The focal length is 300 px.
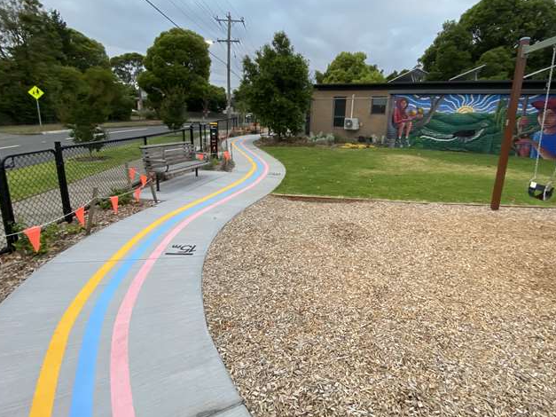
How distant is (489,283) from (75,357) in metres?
4.45

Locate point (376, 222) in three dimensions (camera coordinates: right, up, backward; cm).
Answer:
(200, -27, -585)

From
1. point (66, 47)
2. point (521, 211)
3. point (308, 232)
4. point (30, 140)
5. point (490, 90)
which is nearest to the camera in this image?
point (308, 232)

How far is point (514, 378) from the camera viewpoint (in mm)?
2303

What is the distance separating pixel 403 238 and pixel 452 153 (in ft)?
52.0

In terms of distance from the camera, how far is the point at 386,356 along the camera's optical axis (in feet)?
8.44

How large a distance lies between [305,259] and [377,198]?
4.12 metres

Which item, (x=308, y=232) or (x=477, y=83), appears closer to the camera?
(x=308, y=232)

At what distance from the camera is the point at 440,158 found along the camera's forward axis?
50.3 ft

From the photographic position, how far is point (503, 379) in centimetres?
230

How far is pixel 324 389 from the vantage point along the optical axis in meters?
2.28

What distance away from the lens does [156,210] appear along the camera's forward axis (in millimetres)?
6312

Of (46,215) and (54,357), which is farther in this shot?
(46,215)

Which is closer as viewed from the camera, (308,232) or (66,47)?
(308,232)

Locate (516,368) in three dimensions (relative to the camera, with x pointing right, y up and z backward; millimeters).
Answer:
(1989, -1326, -2394)

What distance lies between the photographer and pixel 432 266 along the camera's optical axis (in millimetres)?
4090

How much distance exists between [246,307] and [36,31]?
4095 centimetres

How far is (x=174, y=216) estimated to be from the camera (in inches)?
237

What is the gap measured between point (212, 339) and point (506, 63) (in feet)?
124

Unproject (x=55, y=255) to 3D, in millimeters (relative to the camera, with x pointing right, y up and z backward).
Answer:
(-3022, -618, -4397)

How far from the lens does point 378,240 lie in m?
4.97

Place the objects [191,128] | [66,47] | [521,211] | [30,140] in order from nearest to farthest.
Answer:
[521,211] < [191,128] < [30,140] < [66,47]

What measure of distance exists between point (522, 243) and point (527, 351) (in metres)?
3.08
